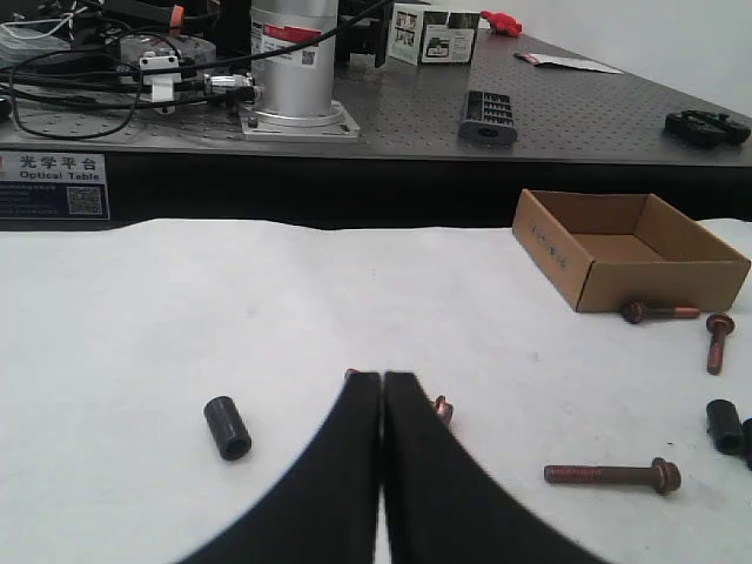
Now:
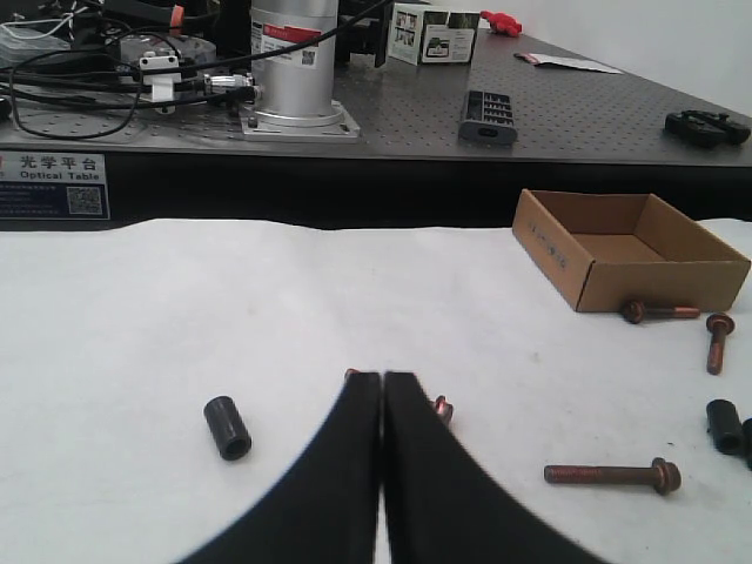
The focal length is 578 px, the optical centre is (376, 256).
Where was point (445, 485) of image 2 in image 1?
on the gripper
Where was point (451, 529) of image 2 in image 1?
on the gripper
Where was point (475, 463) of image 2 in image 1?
on the gripper
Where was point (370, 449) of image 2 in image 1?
on the gripper
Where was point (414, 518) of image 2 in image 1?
on the gripper
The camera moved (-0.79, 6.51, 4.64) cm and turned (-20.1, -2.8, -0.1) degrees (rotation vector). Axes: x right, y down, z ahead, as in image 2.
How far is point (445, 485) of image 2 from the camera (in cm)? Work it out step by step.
In image 1: it moves with the camera, so can't triangulate
Depth by eye ≈ 7.6 cm
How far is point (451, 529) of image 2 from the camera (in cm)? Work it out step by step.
In image 1: it moves with the camera, so can't triangulate
Depth by eye ≈ 6.6 cm
